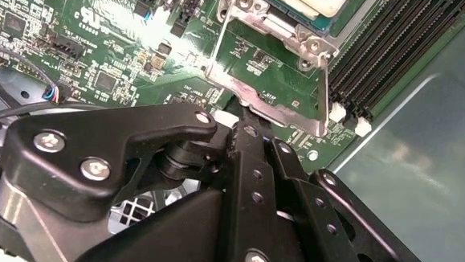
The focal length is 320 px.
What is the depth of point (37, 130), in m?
0.071
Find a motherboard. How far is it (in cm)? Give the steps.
Location: (312, 28)
Opposite edges: (21, 53), (434, 53)
Span in pixels = 434 - 21 = 413 px
Real span: about 24.6 cm
Depth = focal length * real span / span in pixels = 320 * 24.6 / 413 = 19.1 cm
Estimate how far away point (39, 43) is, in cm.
18.6
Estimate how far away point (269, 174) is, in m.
0.097
